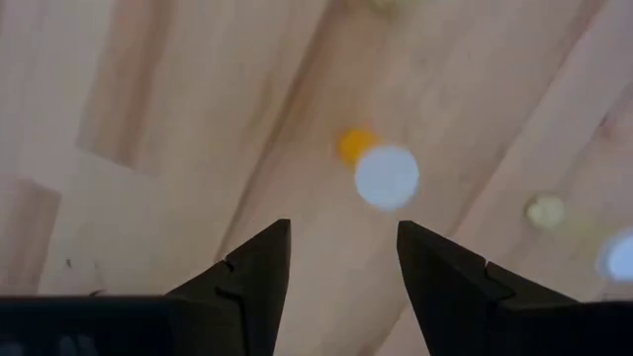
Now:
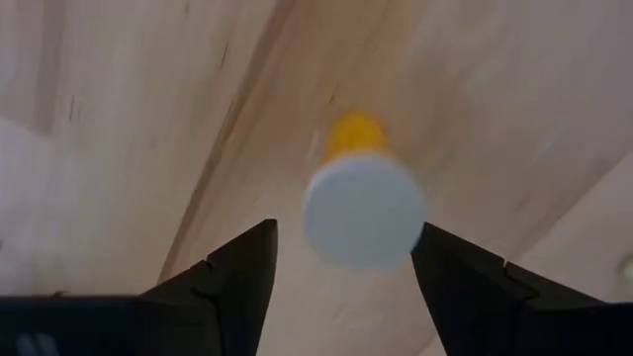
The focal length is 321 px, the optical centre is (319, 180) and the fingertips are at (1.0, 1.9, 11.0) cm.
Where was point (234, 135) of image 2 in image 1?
[273, 152]
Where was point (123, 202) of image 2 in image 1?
[181, 213]
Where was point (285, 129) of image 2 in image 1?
[309, 144]
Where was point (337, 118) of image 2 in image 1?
[344, 134]
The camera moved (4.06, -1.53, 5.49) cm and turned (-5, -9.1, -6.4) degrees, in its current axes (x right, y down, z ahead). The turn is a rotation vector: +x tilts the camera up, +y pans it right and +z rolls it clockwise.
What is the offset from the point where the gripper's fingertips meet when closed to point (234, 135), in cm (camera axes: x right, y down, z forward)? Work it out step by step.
Match in image 1: (273, 152)
Lens distortion: small
Corrected for the turn = (273, 152) rotated by (5, 9.1, 6.4) degrees = (329, 122)
Shift in x = 329 - 234 = 95 px
Pixels from centre = 329 - 319 = 10 px
Depth = (focal length * move right - pixels from centre * move ahead) / shift = (321 * 4.06 - 10 * 5.49) / 95 = (1303.26 - 54.9) / 95 = 1248.36 / 95 = 13.1 cm
Right of the camera = (x - centre x) * depth / focal length = (234 - 319) * 13.1 / 321 = -3.5 cm
Down from the camera = (y - centre y) * depth / focal length = (135 - 180) * 13.1 / 321 = -1.8 cm
Offset = (right, down, depth) - fingertips = (-3.5, -1.8, 13.1) - (1.0, 1.9, 11.0) = (-4.5, -3.7, 2.1) cm
Between the fingers? no
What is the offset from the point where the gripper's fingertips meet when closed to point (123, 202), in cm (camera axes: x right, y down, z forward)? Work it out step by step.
Match in image 1: (181, 213)
Lens distortion: small
Corrected for the turn = (181, 213) rotated by (5, 9.1, 6.4) degrees = (237, 172)
Shift in x = 237 - 123 = 114 px
Pixels from centre = 237 - 319 = -82 px
Depth = (focal length * move right - pixels from centre * move ahead) / shift = (321 * 4.06 - (-82) * 5.49) / 114 = (1303.26 - (-450.18)) / 114 = 1753.44 / 114 = 15.4 cm
Right of the camera = (x - centre x) * depth / focal length = (123 - 319) * 15.4 / 321 = -9.4 cm
Down from the camera = (y - centre y) * depth / focal length = (202 - 180) * 15.4 / 321 = 1.1 cm
Offset = (right, down, depth) - fingertips = (-9.4, 1.1, 15.4) - (1.0, 1.9, 11.0) = (-10.4, -0.8, 4.4) cm
Between the fingers? no
